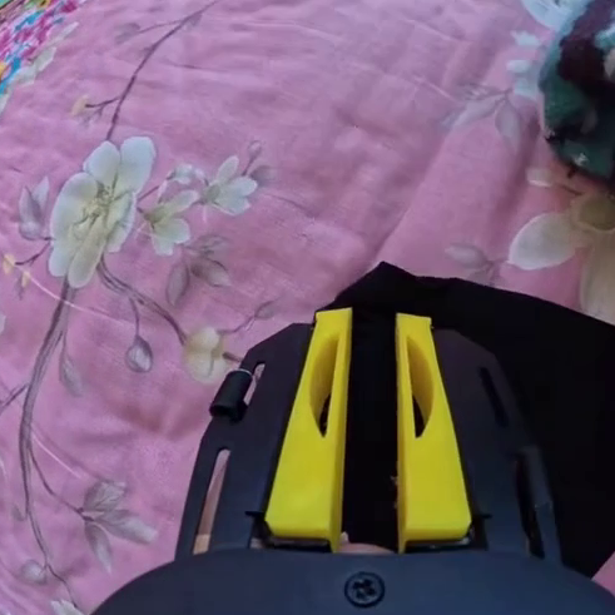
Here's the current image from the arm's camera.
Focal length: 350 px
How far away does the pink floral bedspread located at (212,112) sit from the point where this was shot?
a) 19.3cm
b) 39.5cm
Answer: a)
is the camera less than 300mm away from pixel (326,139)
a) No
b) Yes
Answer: b)
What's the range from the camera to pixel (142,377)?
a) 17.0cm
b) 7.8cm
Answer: a)
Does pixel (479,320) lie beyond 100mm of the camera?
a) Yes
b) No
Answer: a)
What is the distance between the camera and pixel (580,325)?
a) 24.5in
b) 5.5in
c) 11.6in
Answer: b)
